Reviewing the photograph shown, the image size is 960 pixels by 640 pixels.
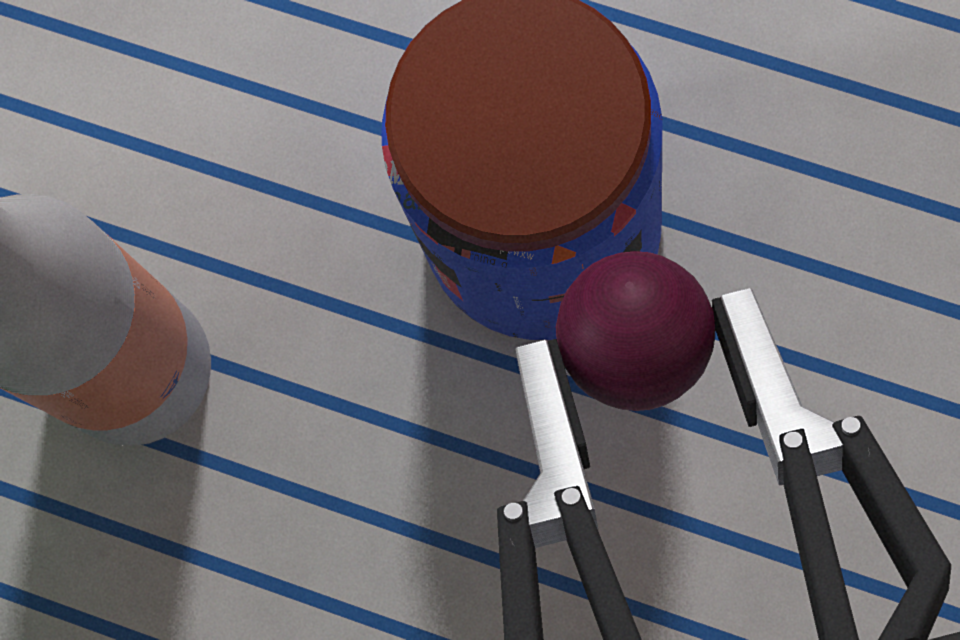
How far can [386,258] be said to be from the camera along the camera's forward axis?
77.1cm

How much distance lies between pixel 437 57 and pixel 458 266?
70 millimetres

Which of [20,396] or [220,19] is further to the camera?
[220,19]

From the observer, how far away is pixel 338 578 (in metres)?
0.75

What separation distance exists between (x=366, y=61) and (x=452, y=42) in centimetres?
15.9

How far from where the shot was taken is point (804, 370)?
2.458 ft

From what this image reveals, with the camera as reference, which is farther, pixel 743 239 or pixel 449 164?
pixel 743 239

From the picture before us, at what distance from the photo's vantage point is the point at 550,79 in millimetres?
627

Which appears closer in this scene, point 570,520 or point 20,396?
point 570,520

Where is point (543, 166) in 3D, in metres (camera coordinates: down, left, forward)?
(-0.046, -0.019, 0.622)

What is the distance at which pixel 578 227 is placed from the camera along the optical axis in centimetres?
61.9

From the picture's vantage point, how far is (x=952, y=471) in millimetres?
737

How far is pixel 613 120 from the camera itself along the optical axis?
623 mm

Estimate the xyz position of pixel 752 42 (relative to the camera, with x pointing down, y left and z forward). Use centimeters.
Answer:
(-10.4, -10.3, 77.5)

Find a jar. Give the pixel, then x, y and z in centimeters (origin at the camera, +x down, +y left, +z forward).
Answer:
(523,154), at (-5.0, -1.3, 62.3)

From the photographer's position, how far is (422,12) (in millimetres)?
789

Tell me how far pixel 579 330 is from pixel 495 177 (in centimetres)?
9.7

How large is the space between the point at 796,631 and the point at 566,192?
0.672 feet
